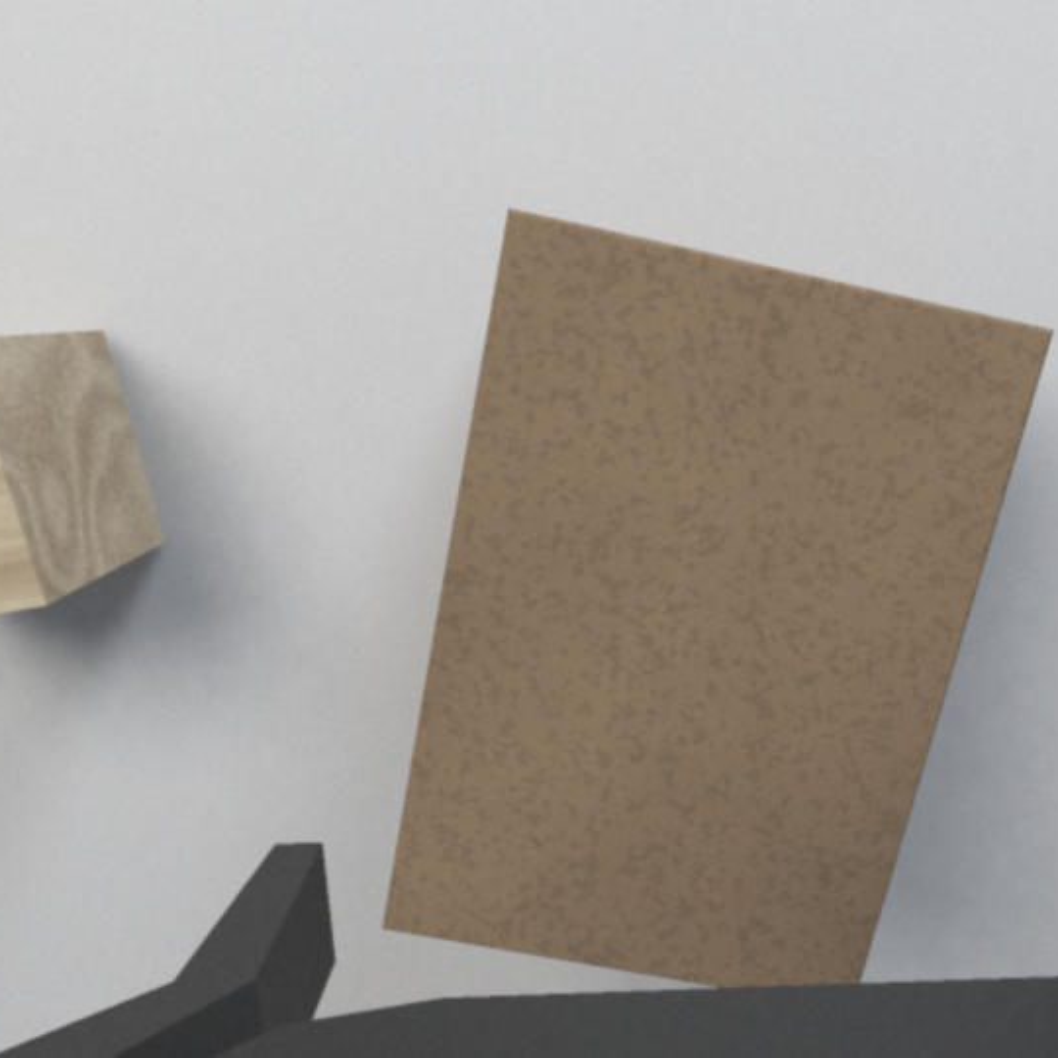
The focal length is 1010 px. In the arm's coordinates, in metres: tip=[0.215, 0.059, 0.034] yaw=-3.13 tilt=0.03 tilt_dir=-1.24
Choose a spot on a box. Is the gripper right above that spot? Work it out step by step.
Box: pixel (698, 608)
Going straight down, the gripper lands at: (679, 652)
Error right in the picture ≈ 0.004 m
Error up in the picture ≈ 0.009 m
Picture right, in the arm's axes = (cos(yaw), sin(yaw)) = (cos(-3.13), sin(-3.13)) = (-1.000, -0.012)
Picture up, in the arm's axes = (-sin(yaw), cos(yaw)) = (0.012, -1.000)
Move = error right × picture right + error up × picture up = 0.004 × (-1.000, -0.012) + 0.009 × (0.012, -1.000) = (-0.004, -0.009) m
New position = tip + move = (0.215, 0.059) + (-0.004, -0.009) = (0.211, 0.050) m
Length of the move = √((-0.004)² + (-0.009)²) = 0.010 m
Lined up (within 0.02 m)? 0.010 < 0.02, so yes
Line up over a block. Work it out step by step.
Block: pixel (36, 473)
Going straight down, the gripper lands at: (679, 652)
Error right in the picture ≈ -0.131 m
Error up in the picture ≈ 0.032 m
Picture right, in the arm's axes = (cos(yaw), sin(yaw)) = (cos(-3.13), sin(-3.13)) = (-1.000, -0.012)
Picture up, in the arm's axes = (-sin(yaw), cos(yaw)) = (0.012, -1.000)
Move = error right × picture right + error up × picture up = -0.131 × (-1.000, -0.012) + 0.032 × (0.012, -1.000) = (0.131, -0.030) m
New position = tip + move = (0.215, 0.059) + (0.131, -0.030) = (0.346, 0.029) m
Length of the move = √(0.131² + (-0.030)²) = 0.134 m
Lined up before the move (within 0.02 m)? 0.134 ≥ 0.02, so no
